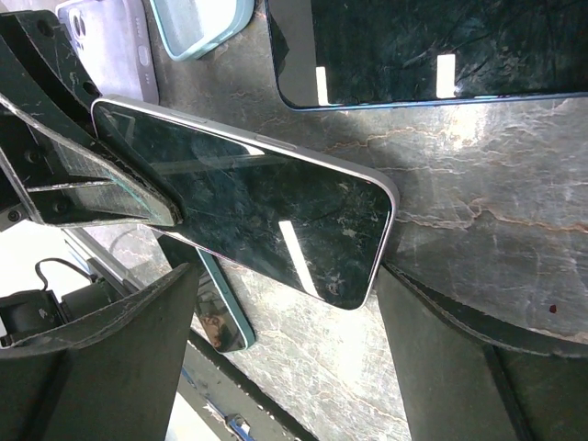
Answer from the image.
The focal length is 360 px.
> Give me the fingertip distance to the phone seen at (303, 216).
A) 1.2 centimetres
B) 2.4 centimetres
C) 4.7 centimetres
B)
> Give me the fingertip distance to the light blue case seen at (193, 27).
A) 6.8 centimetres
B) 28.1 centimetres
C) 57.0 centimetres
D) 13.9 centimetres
D)
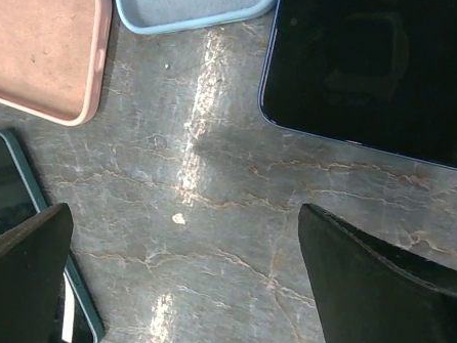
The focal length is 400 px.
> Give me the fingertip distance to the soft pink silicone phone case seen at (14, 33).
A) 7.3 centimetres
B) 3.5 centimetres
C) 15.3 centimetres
C)
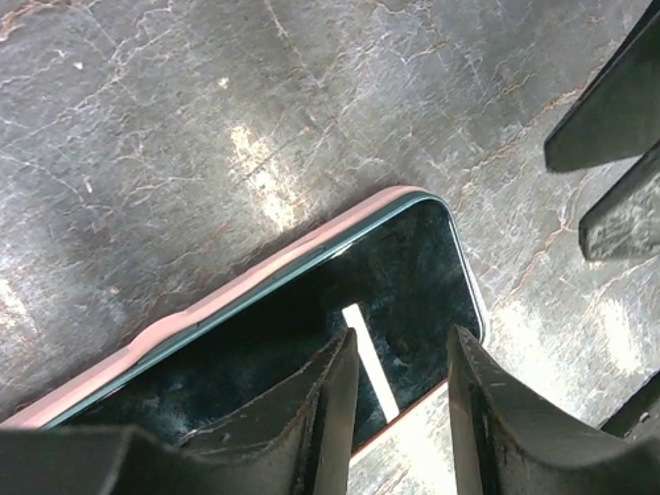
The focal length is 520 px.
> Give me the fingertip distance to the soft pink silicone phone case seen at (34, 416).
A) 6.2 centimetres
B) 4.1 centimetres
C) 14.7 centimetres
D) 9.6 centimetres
D)
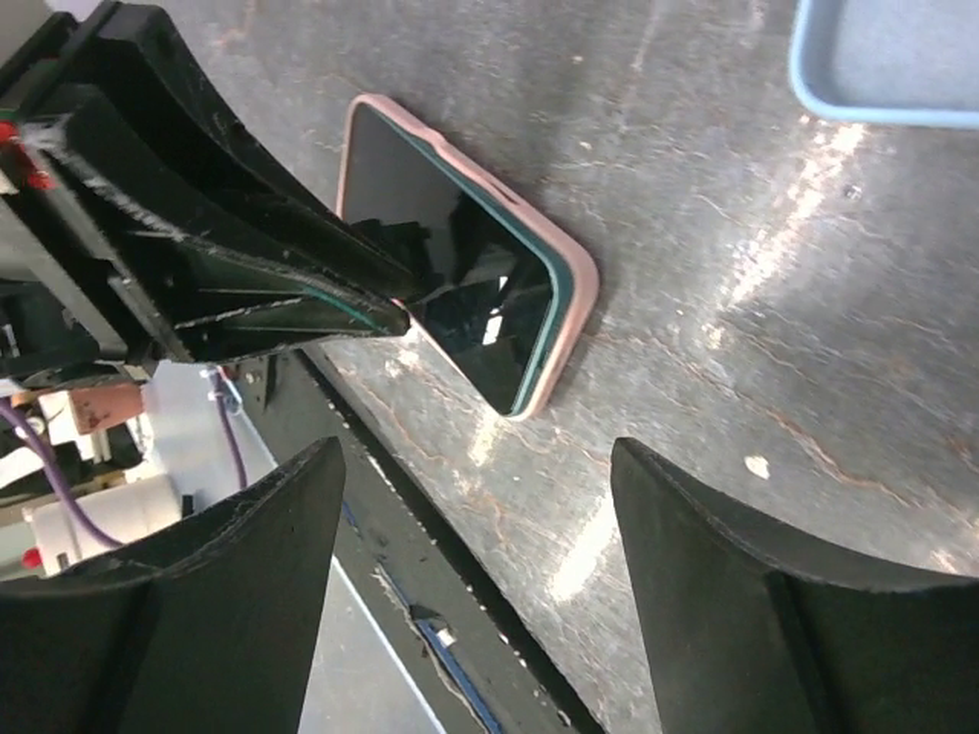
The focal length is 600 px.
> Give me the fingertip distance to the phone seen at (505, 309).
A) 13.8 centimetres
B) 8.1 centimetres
B)
